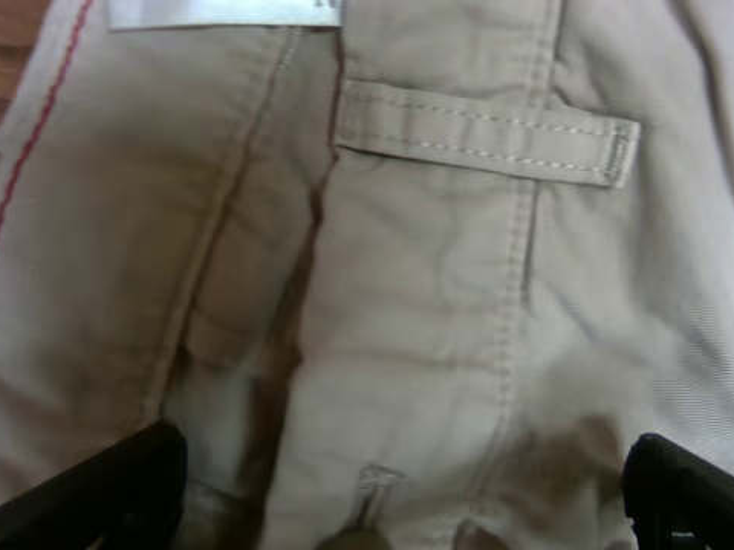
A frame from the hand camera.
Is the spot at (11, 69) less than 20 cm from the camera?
yes

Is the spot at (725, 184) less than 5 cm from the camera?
no

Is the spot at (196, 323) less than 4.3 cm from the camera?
no

